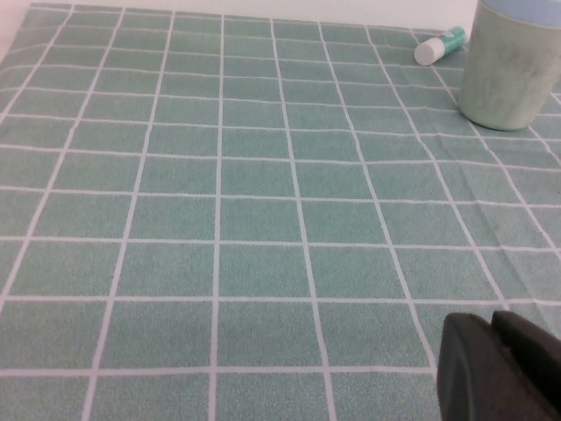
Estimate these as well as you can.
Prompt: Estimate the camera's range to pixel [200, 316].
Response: 0.246 metres

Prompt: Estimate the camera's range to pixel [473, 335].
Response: 0.098 metres

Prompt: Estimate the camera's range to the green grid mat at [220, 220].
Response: 0.300 metres

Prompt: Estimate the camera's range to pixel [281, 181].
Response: 0.334 metres

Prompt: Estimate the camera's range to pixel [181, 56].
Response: 0.464 metres

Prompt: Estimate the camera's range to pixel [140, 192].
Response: 0.313 metres

